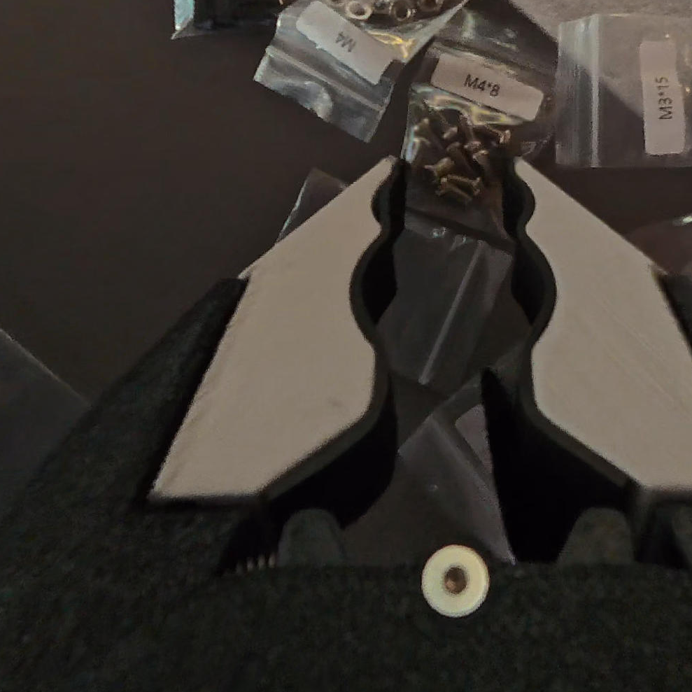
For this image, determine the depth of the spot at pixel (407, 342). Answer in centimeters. About 15.1 cm from the camera.
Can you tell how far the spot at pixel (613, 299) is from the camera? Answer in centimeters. It's roughly 8.3 cm from the lens.
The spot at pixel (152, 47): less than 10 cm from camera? nope
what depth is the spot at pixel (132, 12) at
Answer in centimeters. About 16.0 cm.
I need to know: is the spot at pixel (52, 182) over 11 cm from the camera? yep
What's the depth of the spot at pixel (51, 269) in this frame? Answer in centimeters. Around 16.9 cm.
